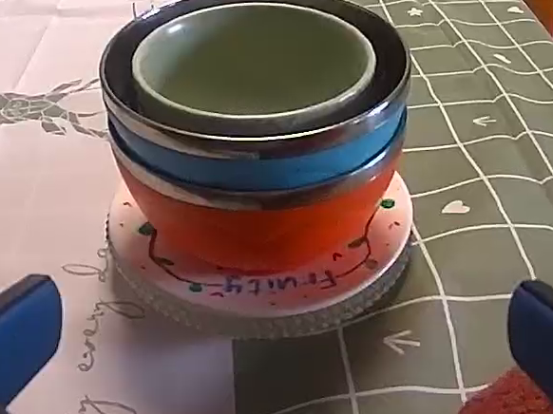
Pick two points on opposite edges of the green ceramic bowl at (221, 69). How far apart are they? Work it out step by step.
Real size ≈ 9.9 cm
Opposite edges: (132, 69), (375, 64)
Size in pixels = sqrt((375 - 132)^2 + (69 - 64)^2) = 243 px
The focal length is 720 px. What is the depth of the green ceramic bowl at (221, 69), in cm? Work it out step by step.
Distance from the camera = focal length * real size / size in pixels = 720 * 9.9 / 243 = 29.3 cm
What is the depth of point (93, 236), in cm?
36.9
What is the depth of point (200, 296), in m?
0.30
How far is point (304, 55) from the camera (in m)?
0.32
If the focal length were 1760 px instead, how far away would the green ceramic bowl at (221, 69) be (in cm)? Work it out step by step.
Distance from the camera = focal length * real size / size in pixels = 1760 * 9.9 / 243 = 71.7 cm
